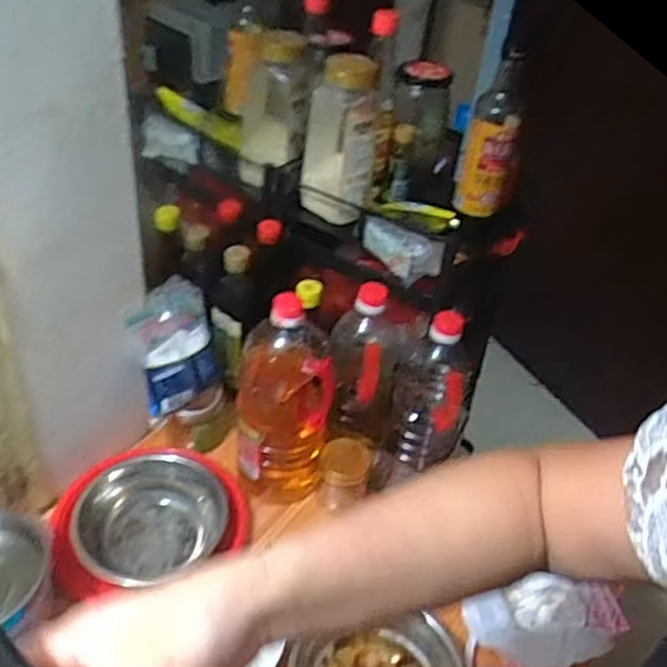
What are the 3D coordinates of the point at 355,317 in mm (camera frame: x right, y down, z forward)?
(25, -19, 789)

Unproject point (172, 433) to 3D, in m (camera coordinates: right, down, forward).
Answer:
(-0.202, 0.125, 0.849)

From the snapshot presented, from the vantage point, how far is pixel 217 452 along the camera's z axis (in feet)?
2.873

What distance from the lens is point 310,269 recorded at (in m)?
0.904

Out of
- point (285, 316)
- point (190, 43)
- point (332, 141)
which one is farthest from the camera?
point (190, 43)

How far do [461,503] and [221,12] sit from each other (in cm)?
141.5

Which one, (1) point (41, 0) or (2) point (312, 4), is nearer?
(1) point (41, 0)

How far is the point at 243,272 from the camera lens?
0.838 meters

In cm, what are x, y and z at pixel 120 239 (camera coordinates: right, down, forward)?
(-23.1, -10.2, 73.5)

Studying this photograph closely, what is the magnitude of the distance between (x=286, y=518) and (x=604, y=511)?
531 millimetres

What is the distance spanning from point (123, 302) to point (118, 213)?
10.3cm

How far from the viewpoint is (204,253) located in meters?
0.826

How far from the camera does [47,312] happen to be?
0.693 meters

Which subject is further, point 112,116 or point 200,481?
point 200,481

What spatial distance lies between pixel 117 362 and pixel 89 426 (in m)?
0.082

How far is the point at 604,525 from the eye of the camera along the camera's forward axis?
0.357m

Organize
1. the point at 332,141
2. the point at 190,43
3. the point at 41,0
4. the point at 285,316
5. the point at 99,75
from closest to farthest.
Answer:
the point at 41,0 → the point at 99,75 → the point at 285,316 → the point at 332,141 → the point at 190,43

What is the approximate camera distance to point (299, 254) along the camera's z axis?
35.16 inches

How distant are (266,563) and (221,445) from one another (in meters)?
0.570

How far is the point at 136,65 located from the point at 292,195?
1.222 metres

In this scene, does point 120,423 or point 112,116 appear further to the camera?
point 120,423

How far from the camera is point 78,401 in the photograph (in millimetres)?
759

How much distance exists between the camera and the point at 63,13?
0.549 meters
